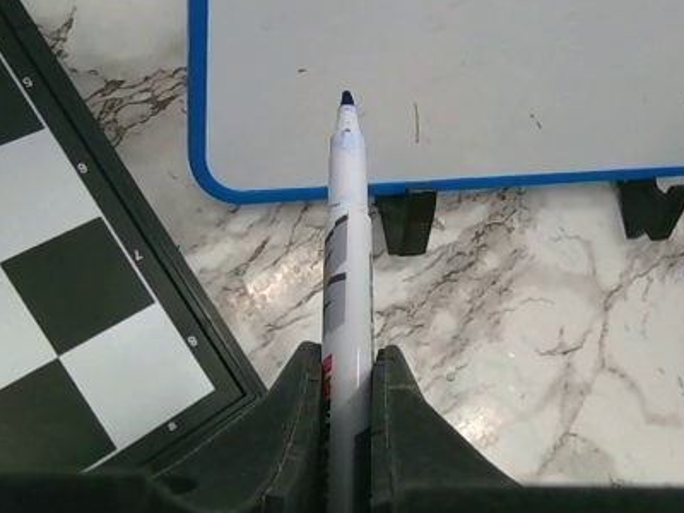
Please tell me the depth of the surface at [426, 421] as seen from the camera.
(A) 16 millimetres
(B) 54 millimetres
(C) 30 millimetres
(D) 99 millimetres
D
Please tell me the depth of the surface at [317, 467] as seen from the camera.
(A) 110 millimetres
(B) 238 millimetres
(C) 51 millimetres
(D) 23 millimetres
A
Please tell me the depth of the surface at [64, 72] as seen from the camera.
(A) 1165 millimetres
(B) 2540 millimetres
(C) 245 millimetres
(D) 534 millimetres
C
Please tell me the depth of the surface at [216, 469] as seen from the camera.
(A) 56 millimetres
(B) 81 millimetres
B
